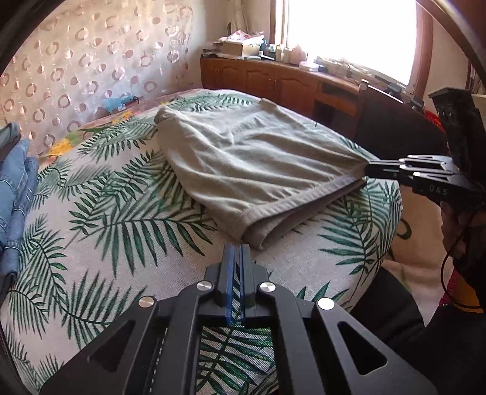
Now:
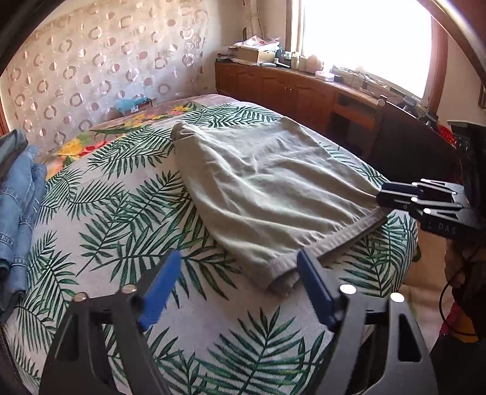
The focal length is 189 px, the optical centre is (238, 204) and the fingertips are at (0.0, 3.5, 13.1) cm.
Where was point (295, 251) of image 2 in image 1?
[269, 203]
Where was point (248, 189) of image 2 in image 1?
[223, 155]
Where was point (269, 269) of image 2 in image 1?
[243, 217]
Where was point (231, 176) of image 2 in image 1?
[207, 146]
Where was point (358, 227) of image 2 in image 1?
[335, 184]
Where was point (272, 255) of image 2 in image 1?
[246, 205]
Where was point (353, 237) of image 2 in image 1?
[330, 193]
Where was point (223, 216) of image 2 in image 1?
[199, 177]
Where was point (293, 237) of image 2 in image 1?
[267, 191]
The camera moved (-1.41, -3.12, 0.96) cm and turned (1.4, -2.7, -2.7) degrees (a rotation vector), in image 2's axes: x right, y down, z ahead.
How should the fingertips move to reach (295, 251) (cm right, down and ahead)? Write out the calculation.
Same point in image 1: (269, 203)
Lens distortion: small
Without the rotation = (269, 203) rotated by (-1.4, 2.7, 2.7) degrees = (278, 209)
Parallax in y = 209 - 251 = -42 px
Pixels from centre = 209 - 204 = 5 px
Depth = (focal length * move down - pixels from centre * move ahead) / parallax = (189 * (-3.12) - 5 * 0.96) / (-42) = (-589.68 - 4.8) / (-42) = -594.48 / (-42) = 14.2 cm
Right of the camera ~ 4.6 cm
Down from the camera ~ 3.7 cm
From the fingertips = (right, down, depth) - fingertips = (4.6, 3.7, 14.2) - (0.0, 3.5, 13.1) = (4.6, 0.2, 1.1) cm
Would closing now pinch that exact spot? maybe
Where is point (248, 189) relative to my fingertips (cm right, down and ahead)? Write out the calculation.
Same point in image 1: (223, 155)
Lens distortion: small
Without the rotation = (223, 155) rotated by (-1.4, 2.7, 2.7) degrees = (234, 160)
Parallax in y = 160 - 189 = -29 px
Pixels from centre = 160 - 204 = -44 px
Depth = (focal length * move down - pixels from centre * move ahead) / parallax = (189 * (-3.12) - (-44) * 0.96) / (-29) = (-589.68 - (-42.24)) / (-29) = -547.44 / (-29) = 18.9 cm
Right of the camera = (x - centre x) * depth / focal length = (248 - 238) * 18.9 / 189 = 1.0 cm
Down from the camera = (y - centre y) * depth / focal length = (189 - 204) * 18.9 / 189 = -1.5 cm
From the fingertips = (right, down, depth) - fingertips = (1.0, -1.5, 18.9) - (0.0, 3.5, 13.1) = (1.0, -5.0, 5.8) cm
Would closing now pinch that exact spot? no
